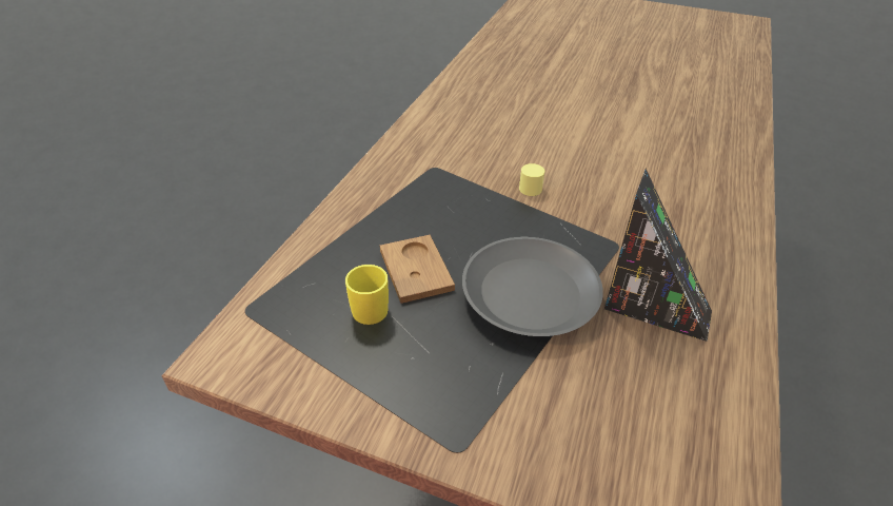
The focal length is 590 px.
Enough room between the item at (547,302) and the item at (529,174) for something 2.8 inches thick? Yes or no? Yes.
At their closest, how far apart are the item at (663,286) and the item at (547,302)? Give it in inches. 0.2 inches.
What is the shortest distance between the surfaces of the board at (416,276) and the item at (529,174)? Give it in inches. 6.4 inches.
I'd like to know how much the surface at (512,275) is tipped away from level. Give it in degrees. 0°.
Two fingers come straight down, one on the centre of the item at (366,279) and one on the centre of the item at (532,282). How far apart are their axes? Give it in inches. 7.1 inches.
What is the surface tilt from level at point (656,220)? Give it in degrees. 56°.
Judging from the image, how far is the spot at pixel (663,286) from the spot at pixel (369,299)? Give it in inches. 11.9 inches.
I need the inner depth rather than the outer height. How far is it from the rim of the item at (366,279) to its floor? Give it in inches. 1.7 inches.
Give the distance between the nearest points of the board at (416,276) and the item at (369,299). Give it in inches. 0.6 inches.
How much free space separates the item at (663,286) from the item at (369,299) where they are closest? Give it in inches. 9.4 inches.
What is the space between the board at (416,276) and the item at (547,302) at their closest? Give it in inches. 0.5 inches.
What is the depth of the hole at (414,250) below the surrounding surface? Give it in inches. 0.2 inches.
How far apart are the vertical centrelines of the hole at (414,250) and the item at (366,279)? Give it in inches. 4.0 inches.
